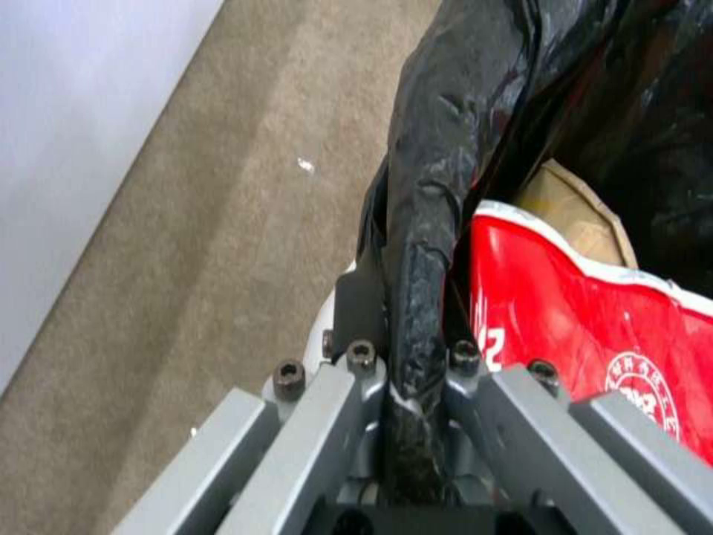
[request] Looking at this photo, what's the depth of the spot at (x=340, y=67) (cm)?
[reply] The camera is 72.2 centimeters from the spot at (x=340, y=67).
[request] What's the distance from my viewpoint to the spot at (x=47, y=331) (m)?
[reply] Estimated at 0.436 meters.
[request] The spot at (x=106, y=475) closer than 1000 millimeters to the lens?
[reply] yep
